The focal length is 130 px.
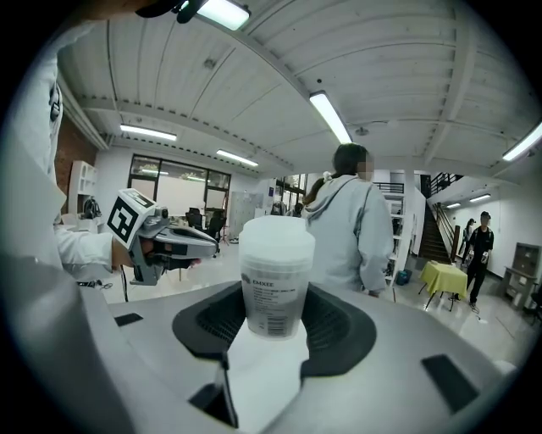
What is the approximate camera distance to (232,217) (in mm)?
4857

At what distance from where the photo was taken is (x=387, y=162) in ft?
8.23

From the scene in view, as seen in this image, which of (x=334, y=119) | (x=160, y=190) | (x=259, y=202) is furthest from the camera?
(x=259, y=202)

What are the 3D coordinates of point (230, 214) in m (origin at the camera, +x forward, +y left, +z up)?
(4.907, 1.727, 0.139)

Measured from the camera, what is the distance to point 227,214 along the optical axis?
16.654ft

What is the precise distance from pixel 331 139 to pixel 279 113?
1113 millimetres

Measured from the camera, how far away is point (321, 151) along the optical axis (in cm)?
302.0

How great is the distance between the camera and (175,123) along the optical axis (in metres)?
1.79

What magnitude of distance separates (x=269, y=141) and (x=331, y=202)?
117.22 inches

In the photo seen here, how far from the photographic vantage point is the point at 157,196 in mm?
3357

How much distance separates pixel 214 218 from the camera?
2.87m

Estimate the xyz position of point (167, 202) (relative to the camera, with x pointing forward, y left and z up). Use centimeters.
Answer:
(360.8, 364.9, 55.3)

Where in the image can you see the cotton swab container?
(275,275)

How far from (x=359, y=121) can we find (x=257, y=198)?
14.591 ft

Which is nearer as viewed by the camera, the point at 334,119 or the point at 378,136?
the point at 334,119

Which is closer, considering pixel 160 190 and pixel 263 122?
pixel 263 122

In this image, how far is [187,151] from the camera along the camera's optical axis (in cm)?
354.6

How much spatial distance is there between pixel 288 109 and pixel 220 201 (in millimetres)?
4171
